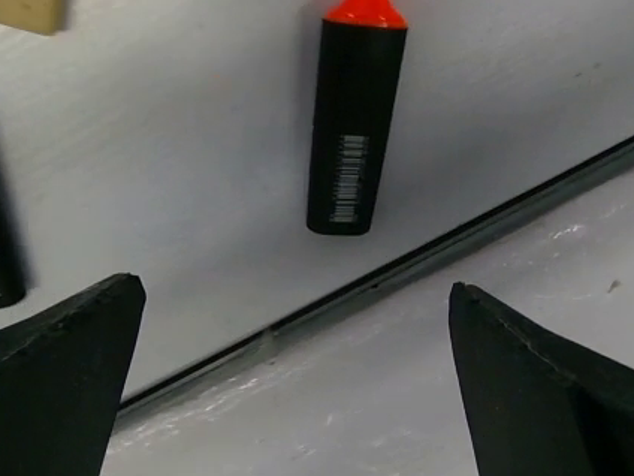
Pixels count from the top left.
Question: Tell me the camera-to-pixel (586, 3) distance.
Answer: about 20.1 cm

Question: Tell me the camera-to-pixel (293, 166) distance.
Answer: about 21.0 cm

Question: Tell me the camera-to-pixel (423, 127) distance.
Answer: about 21.1 cm

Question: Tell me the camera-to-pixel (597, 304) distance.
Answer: about 25.5 cm

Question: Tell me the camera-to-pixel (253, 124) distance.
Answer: about 20.1 cm

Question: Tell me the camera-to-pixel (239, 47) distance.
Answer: about 18.9 cm

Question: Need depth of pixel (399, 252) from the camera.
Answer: about 23.2 cm

